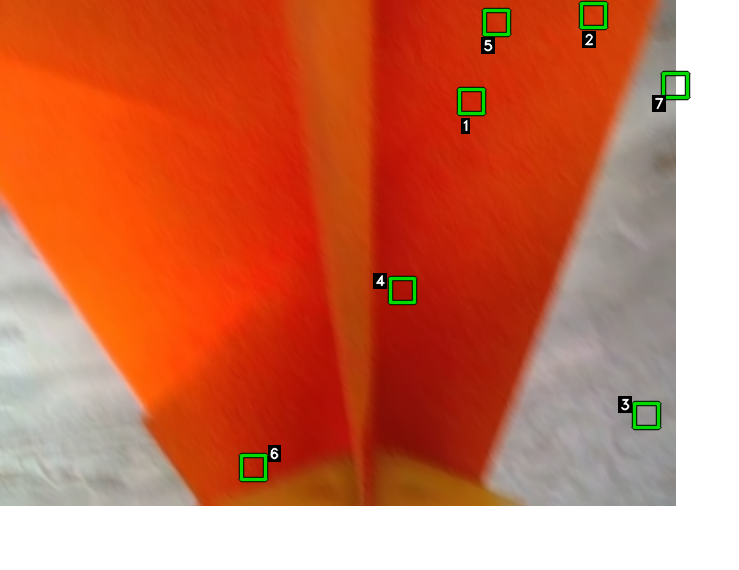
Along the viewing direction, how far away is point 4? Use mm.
81
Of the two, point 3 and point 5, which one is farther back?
point 3
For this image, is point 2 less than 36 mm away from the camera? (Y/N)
N
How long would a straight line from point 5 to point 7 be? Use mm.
62
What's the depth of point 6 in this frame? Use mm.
98
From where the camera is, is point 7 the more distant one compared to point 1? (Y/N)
Y
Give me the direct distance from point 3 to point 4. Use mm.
70
